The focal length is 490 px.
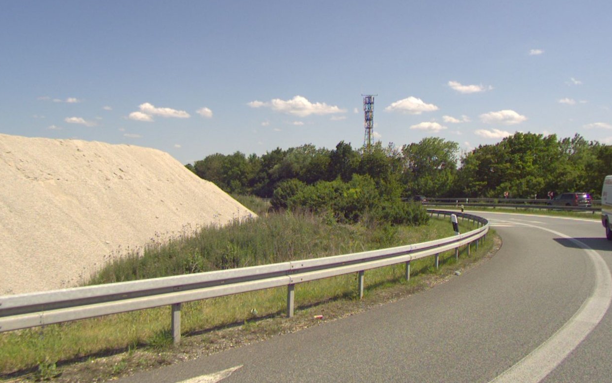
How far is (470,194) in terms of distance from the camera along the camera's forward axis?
252 feet

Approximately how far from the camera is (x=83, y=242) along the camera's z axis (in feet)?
93.7

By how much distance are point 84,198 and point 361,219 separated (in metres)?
20.0

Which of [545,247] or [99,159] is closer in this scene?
[545,247]

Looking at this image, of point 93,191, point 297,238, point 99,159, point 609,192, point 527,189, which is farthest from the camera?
point 527,189

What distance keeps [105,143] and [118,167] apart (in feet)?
14.2

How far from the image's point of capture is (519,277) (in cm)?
1079

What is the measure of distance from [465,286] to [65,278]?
22.4 meters

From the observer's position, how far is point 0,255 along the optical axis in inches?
939

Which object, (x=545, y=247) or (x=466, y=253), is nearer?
(x=466, y=253)

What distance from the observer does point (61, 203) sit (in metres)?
30.7

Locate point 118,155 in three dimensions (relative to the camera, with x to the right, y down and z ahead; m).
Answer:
(-17.08, -3.18, 42.83)

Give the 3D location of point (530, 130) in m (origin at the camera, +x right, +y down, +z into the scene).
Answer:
(34.29, -9.03, 79.18)

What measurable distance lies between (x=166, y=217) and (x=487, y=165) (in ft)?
183

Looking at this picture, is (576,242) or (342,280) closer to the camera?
(342,280)

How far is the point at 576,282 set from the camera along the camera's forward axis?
1005 centimetres

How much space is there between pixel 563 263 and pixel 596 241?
794 centimetres

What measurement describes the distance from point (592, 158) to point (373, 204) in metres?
43.3

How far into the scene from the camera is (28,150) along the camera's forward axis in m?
33.9

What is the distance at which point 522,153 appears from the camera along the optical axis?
75.4m

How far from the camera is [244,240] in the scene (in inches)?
980

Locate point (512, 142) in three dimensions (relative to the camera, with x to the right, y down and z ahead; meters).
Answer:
(32.04, -7.36, 80.17)

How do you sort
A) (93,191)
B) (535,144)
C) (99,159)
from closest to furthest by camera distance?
(93,191) < (99,159) < (535,144)
